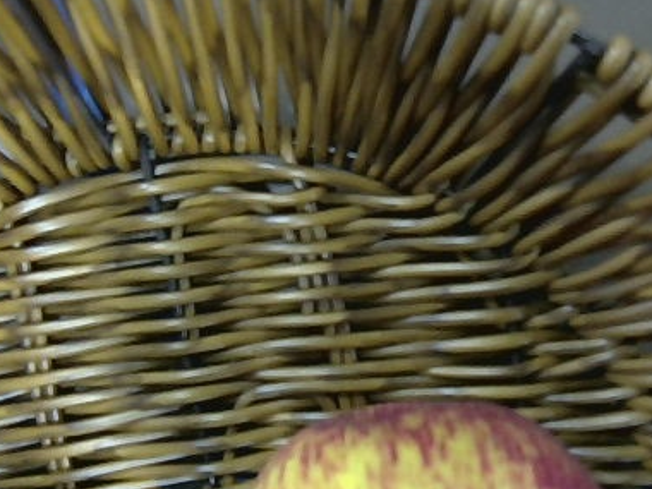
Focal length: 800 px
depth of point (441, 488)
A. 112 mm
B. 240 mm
A
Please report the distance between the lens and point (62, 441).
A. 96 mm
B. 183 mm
B
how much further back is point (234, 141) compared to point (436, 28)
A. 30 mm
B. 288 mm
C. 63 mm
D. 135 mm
A
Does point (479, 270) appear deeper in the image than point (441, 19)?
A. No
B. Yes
B
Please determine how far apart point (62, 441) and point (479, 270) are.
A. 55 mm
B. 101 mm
B
